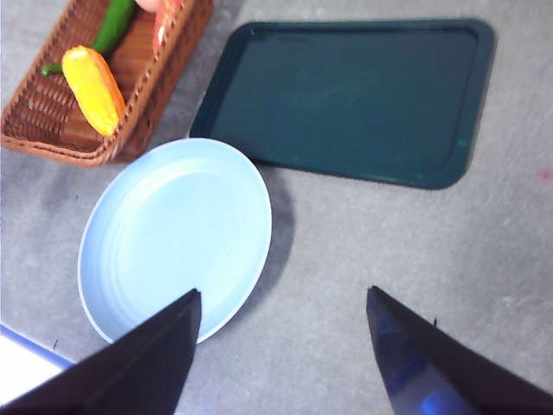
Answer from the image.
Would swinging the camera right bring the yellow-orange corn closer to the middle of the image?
No.
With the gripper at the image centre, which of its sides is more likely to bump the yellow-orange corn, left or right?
Left.
